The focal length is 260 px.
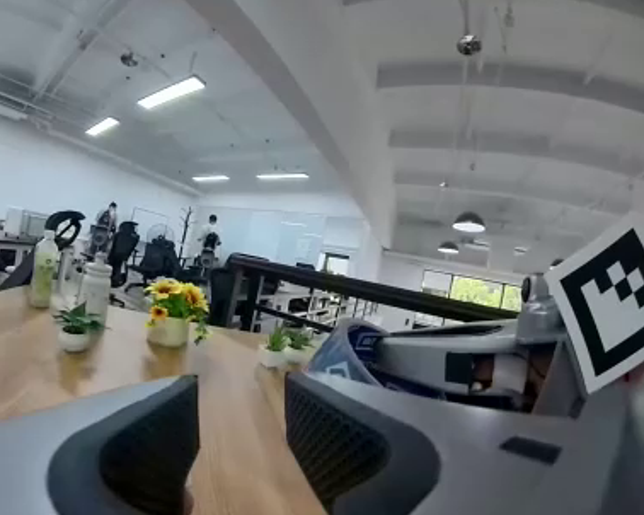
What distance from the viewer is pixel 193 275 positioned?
3766mm

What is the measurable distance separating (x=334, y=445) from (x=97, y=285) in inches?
25.59

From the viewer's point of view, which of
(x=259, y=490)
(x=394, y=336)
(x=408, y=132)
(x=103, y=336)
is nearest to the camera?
(x=394, y=336)

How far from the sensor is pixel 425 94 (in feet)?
10.916

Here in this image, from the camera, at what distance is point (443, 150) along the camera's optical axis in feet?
14.680

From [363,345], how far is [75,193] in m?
6.113

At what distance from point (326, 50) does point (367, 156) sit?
161.8 cm

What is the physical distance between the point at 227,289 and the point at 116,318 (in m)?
0.886

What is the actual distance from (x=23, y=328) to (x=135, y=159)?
6.392 meters

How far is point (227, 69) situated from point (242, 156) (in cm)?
275.0

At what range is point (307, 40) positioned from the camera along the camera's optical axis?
1.526 m

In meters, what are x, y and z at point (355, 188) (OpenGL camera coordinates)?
(0.448, 0.885, -3.373)

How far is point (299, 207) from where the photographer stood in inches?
222.56

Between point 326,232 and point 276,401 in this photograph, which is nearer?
point 276,401

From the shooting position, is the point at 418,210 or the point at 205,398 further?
the point at 418,210

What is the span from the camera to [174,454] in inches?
2.61

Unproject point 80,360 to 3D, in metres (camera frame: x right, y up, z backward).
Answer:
(-0.422, -0.199, -0.315)

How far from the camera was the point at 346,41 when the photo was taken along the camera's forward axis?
90.14 inches

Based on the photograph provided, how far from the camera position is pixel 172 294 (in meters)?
0.533

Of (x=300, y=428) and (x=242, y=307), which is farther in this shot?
(x=242, y=307)

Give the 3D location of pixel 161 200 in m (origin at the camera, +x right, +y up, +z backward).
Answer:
(-3.793, 1.417, -5.263)

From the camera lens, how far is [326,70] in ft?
6.138

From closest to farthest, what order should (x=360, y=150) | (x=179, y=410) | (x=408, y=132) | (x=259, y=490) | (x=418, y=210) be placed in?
1. (x=179, y=410)
2. (x=259, y=490)
3. (x=360, y=150)
4. (x=408, y=132)
5. (x=418, y=210)
